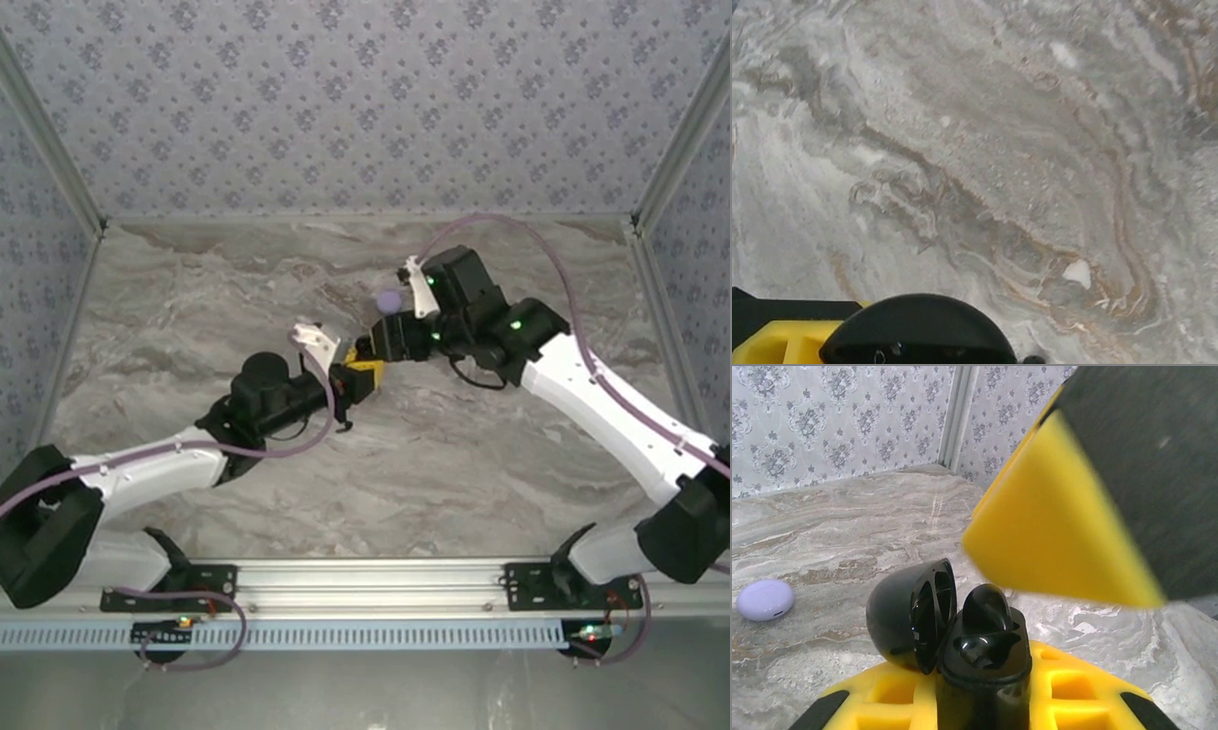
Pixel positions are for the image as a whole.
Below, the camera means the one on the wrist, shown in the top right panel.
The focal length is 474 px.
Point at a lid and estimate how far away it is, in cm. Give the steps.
Location: (921, 339)
Edge pixels: (834, 332), (1006, 340)
Apparent span = √((1006 - 834)² + (340 - 332)²) = 172 px
True span ≈ 4.1 cm
Depth = focal length · true span / apparent span = 474 · 4.1 / 172 = 11.3 cm
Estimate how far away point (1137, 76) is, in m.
0.357
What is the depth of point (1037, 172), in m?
0.367
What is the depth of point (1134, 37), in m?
0.365
